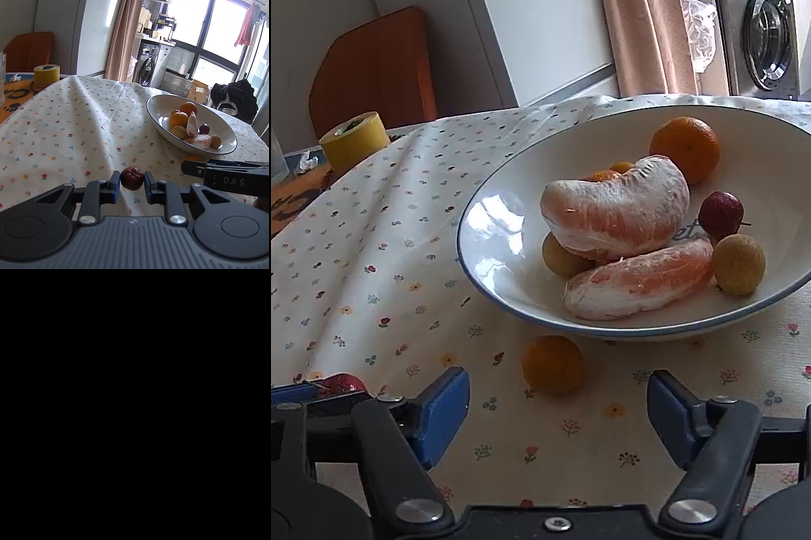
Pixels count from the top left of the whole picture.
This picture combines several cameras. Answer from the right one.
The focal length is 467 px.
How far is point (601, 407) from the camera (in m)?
0.183
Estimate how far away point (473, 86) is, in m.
1.016
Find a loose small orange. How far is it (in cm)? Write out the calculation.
Position in the image: (553, 365)
Endpoints: (521, 366), (584, 366)
Size in pixels = 584 − 521 = 63 px
True size ≈ 2.6 cm
Distance = focal length × true size / size in pixels = 467 × 2.6 / 63 = 19.3 cm
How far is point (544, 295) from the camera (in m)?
0.228
